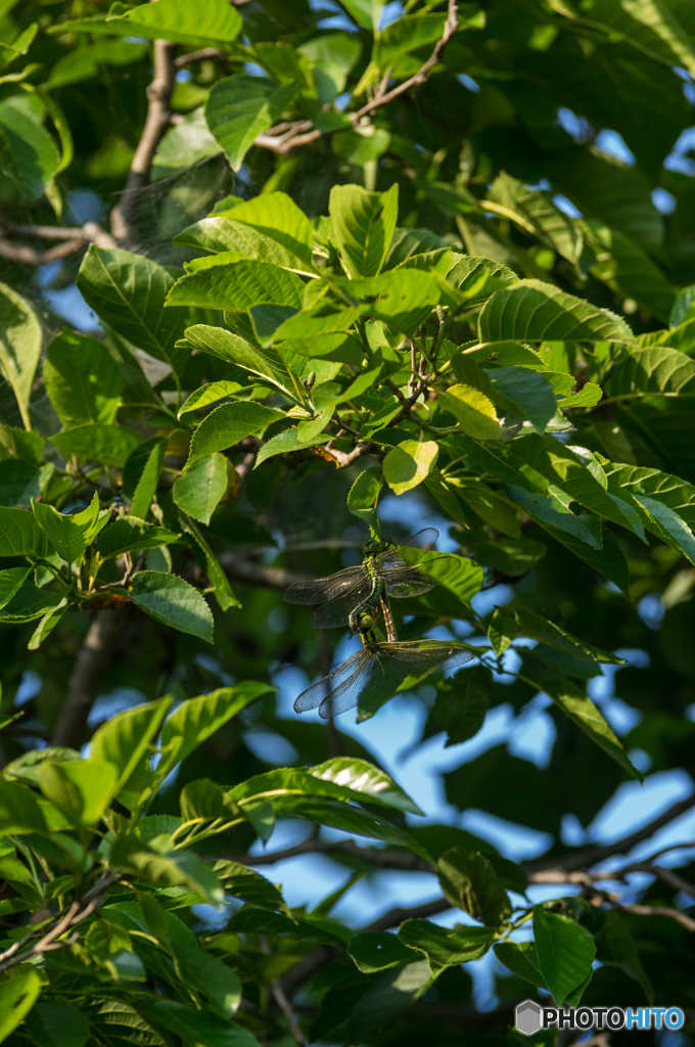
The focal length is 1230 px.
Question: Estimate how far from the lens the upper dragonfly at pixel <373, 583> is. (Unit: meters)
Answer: About 0.636 m.

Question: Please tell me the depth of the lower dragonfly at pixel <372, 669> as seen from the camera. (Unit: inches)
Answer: I'd estimate 26.1 in.

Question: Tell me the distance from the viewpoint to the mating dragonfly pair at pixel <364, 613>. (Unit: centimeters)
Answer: It's about 63.6 cm away.

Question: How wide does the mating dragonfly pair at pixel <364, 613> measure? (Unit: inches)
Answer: 3.7 in wide.

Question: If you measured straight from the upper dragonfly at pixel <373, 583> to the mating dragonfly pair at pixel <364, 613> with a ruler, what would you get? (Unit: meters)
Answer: About 0.016 m apart.

